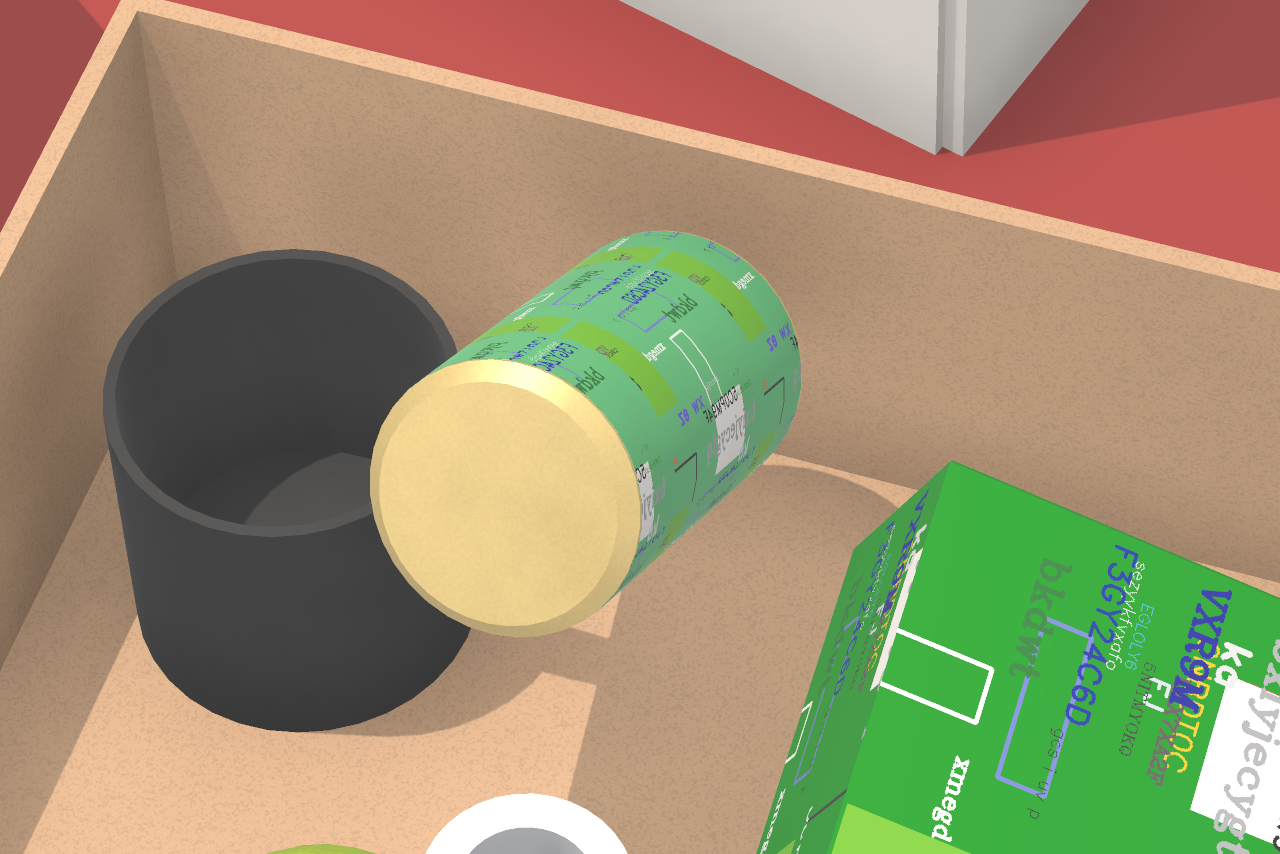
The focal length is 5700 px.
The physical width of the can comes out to 0.06 meters.
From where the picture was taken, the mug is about 1.47 meters away.
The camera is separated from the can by 1.28 meters.
